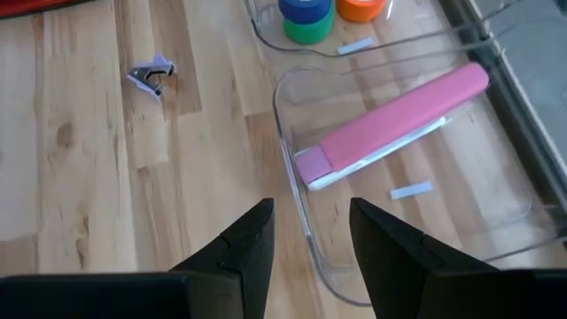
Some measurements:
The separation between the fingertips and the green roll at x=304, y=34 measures 28 centimeters.
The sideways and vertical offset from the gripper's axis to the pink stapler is 9 centimeters right and 0 centimeters up.
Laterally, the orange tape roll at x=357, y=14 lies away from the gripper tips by 7 centimeters right.
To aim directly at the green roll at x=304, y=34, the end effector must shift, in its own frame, up.
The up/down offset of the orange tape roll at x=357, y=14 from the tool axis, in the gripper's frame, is 10 centimeters up.
